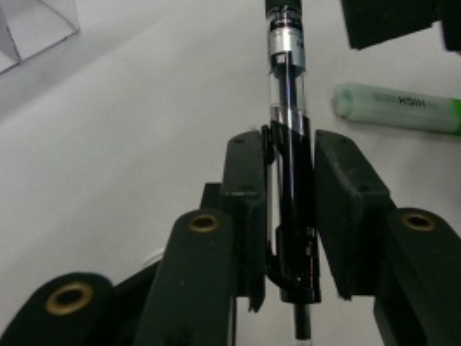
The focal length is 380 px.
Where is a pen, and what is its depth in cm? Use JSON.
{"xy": [294, 266], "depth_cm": 8.4}
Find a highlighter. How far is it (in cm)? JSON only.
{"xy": [365, 103], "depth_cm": 23.1}
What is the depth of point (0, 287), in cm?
14.9
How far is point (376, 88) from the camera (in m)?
0.24
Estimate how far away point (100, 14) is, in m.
0.25
